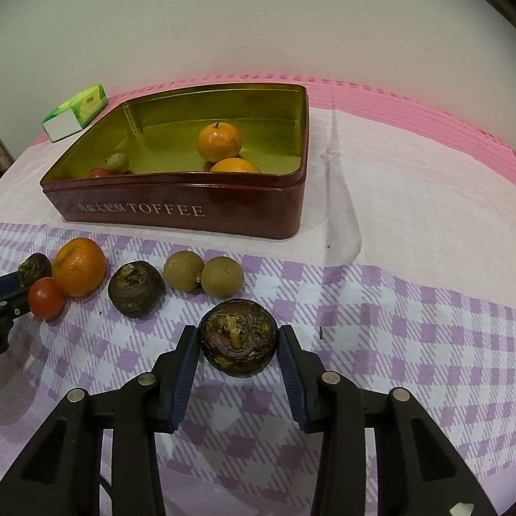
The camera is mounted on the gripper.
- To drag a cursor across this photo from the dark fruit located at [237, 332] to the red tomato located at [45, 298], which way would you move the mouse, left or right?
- Left
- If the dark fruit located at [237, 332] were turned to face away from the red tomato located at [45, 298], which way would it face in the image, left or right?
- Right
